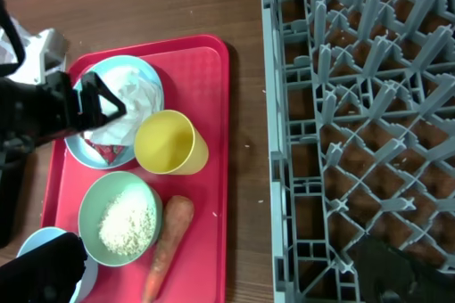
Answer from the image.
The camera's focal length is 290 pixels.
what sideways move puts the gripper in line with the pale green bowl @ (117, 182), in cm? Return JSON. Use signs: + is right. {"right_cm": -14.0}
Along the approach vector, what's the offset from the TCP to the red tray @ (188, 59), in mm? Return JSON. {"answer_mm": 387}
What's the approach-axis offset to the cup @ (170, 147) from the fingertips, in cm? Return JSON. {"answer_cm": 28.0}
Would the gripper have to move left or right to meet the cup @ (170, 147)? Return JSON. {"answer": "left"}
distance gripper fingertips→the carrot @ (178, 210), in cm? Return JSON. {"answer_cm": 27.1}
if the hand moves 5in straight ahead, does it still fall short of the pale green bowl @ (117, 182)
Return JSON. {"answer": true}
